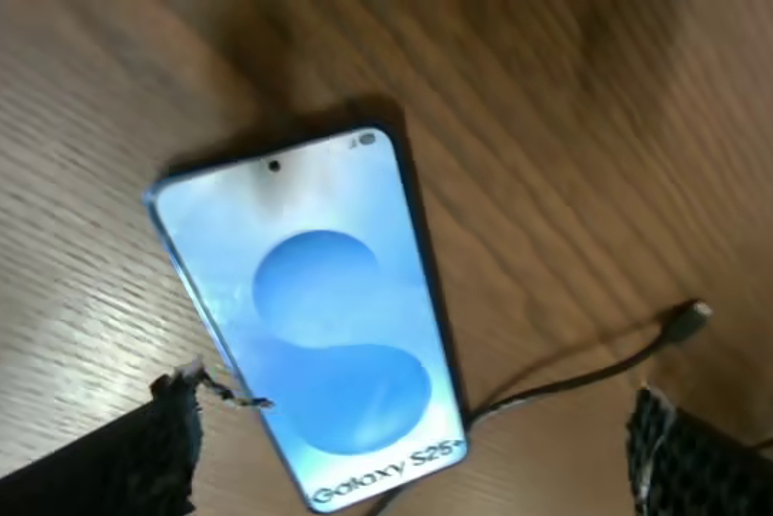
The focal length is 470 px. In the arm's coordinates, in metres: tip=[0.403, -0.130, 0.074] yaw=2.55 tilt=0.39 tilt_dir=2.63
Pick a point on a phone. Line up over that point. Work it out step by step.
Phone: pixel (321, 316)
Going straight down, the gripper lands at: (339, 273)
Offset right in the image ≈ -0.007 m
Offset up in the image ≈ -0.016 m
Image right, in the arm's axes = (cos(yaw), sin(yaw)) = (cos(2.55), sin(2.55)) = (-0.830, 0.558)
Image up, in the arm's axes = (-sin(yaw), cos(yaw)) = (-0.558, -0.830)
Move = offset right × image right + offset up × image up = -0.007 × (-0.830, 0.558) + (-0.016) × (-0.558, -0.830) = (0.015, 0.009) m
Goal = tip + move = (0.403, -0.130) + (0.015, 0.009) = (0.418, -0.121) m
Distance to move = √(0.015² + 0.009²) = 0.017 m
Lined up before moving (within 0.02 m)? 0.017 < 0.02, so yes
